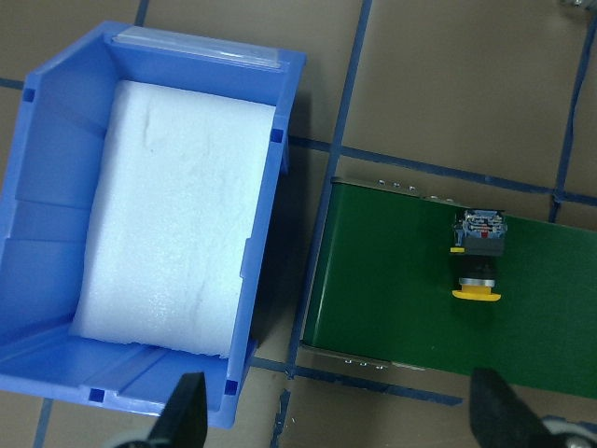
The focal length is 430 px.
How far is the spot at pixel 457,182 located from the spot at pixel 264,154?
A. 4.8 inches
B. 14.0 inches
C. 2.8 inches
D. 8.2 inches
D
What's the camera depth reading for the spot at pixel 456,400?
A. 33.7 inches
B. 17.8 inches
B
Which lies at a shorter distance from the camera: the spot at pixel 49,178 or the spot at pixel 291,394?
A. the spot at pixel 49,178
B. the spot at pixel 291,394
A
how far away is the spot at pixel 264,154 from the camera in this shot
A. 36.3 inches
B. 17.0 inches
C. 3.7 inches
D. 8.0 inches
B
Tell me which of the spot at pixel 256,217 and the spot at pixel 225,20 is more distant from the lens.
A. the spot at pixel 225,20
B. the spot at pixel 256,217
A
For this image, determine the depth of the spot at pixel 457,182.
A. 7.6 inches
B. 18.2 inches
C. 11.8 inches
B
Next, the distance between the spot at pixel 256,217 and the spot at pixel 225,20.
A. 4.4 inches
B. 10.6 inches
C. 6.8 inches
B
